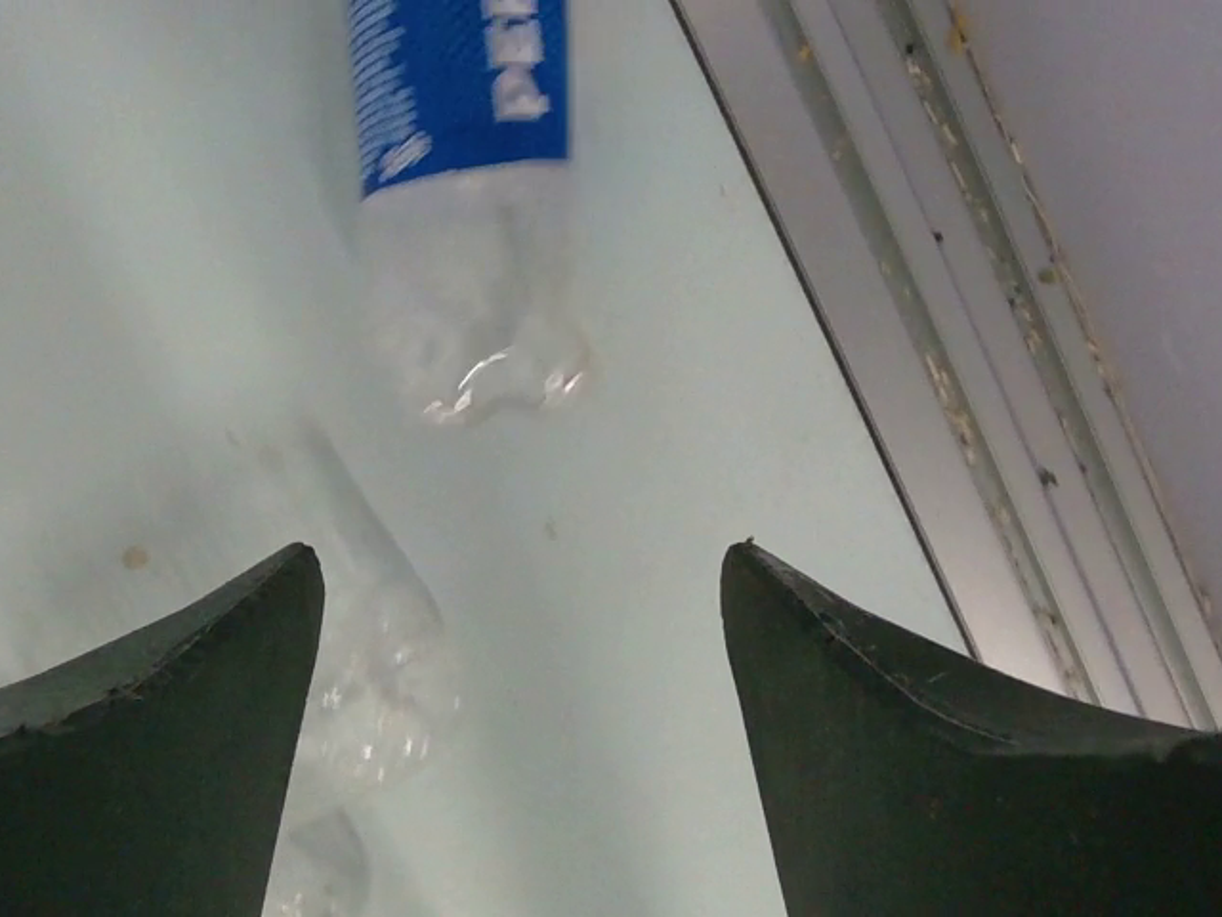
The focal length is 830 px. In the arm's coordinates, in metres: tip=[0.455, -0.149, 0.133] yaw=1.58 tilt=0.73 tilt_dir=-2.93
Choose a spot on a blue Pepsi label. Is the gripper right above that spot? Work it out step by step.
Blue Pepsi label: pixel (457, 58)
Where the gripper would land: (592, 448)
Offset right in the image ≈ -0.028 m
Offset up in the image ≈ 0.106 m
Image right, in the arm's axes = (cos(yaw), sin(yaw)) = (cos(1.58), sin(1.58)) = (-0.009, 1.000)
Image up, in the arm's axes = (-sin(yaw), cos(yaw)) = (-1.000, -0.009)
Move = offset right × image right + offset up × image up = -0.028 × (-0.009, 1.000) + 0.106 × (-1.000, -0.009) = (-0.106, -0.029) m
Target = tip + move = (0.455, -0.149) + (-0.106, -0.029) = (0.349, -0.178) m
Length of the move = √((-0.106)² + (-0.029)²) = 0.110 m
Lined up (within 0.02 m)? 0.110 ≥ 0.02, so no
